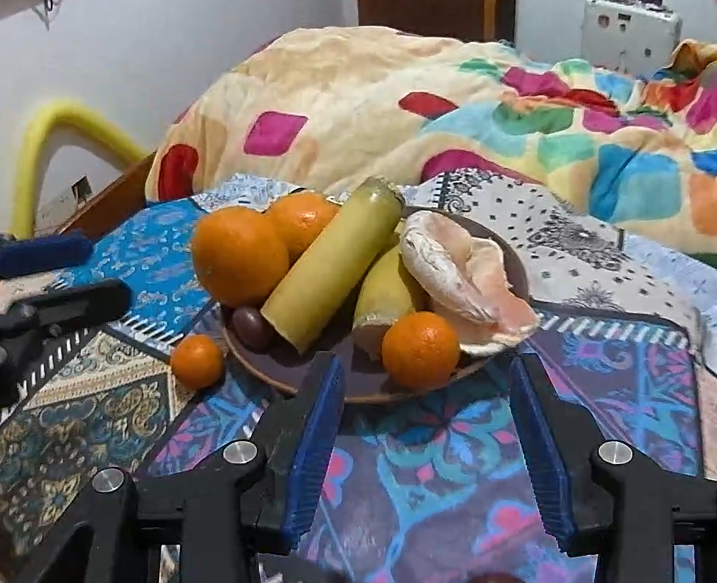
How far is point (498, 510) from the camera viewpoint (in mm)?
183

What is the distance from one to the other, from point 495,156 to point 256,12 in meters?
1.810

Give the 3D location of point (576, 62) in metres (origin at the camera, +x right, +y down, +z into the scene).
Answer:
(0.501, -0.538, 0.888)

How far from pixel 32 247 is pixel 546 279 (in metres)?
0.305

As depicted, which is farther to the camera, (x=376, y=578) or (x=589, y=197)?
(x=589, y=197)

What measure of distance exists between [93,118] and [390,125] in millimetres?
1083

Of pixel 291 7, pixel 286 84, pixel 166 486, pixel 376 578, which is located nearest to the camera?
pixel 166 486

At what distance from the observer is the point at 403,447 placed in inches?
8.51

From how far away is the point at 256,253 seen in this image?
0.821 ft

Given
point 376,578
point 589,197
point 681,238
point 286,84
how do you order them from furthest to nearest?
point 286,84 → point 589,197 → point 681,238 → point 376,578

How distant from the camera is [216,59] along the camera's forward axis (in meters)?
1.651

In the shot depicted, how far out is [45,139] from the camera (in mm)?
1043

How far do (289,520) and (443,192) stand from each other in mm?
410

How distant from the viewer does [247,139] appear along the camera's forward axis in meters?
0.648

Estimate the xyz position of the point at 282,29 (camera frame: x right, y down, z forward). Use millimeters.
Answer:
(-421, -1290, 1999)

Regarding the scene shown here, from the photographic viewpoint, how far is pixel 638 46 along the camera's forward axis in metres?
1.197

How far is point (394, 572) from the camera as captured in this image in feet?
0.548

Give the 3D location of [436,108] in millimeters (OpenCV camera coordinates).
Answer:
(111, -271, 632)

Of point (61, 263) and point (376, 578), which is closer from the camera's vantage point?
point (376, 578)

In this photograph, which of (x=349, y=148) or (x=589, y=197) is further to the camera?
(x=349, y=148)

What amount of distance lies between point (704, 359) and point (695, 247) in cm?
12.8

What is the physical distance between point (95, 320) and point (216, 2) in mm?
1869

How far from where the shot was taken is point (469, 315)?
21.6cm
